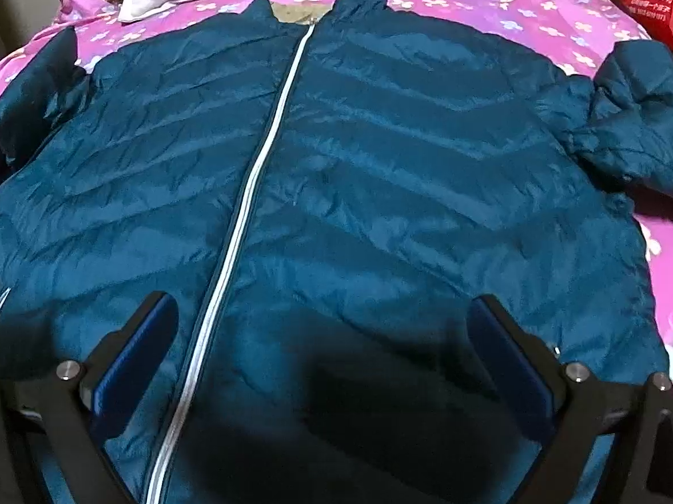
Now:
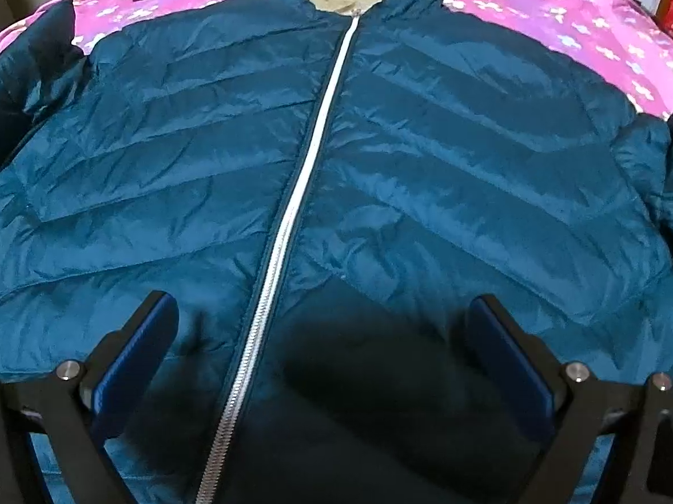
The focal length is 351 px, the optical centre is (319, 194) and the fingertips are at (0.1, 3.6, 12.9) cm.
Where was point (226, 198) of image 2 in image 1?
[211, 160]
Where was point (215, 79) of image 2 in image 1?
[200, 82]
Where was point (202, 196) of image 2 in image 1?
[193, 160]
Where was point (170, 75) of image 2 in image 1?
[163, 83]
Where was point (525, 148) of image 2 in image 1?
[445, 108]
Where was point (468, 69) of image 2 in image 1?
[400, 55]
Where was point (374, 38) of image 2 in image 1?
[324, 39]
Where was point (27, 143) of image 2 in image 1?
[49, 143]
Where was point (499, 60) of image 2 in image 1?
[429, 45]
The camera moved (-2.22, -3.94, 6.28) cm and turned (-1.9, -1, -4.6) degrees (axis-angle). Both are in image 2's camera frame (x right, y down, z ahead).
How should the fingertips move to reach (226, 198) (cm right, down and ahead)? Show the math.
In image 1: (211, 160)
Lens distortion: small
With the camera's turn undone = (211, 160) rotated by (1.9, 1, 4.6) degrees = (221, 140)
Shift in y = 140 - 198 = -58 px
Pixels from centre = 140 - 194 = -54 px
Depth = (focal length · move down - pixels from centre · move ahead) / shift = (351 · (-3.94) - (-54) · 6.28) / (-58) = (-1382.94 - (-339.12)) / (-58) = -1043.82 / (-58) = 18.0 cm
Right of the camera ≈ -4.9 cm
Down from the camera ≈ 0.2 cm
From the fingertips = (right, down, depth) - fingertips = (-4.9, 0.2, 18.0) - (0.1, 3.6, 12.9) = (-5.0, -3.4, 5.1) cm
Would the fingertips close on that exact spot? no
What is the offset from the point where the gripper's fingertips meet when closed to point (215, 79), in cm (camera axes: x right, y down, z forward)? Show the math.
In image 1: (200, 82)
Lens distortion: too large to triangulate
Depth ≈ 25.5 cm
Right of the camera ≈ -8.1 cm
Down from the camera ≈ -9.0 cm
From the fingertips = (right, down, depth) - fingertips = (-8.1, -9.0, 25.5) - (0.1, 3.6, 12.9) = (-8.2, -12.6, 12.6) cm
Would the fingertips close on that exact spot? no
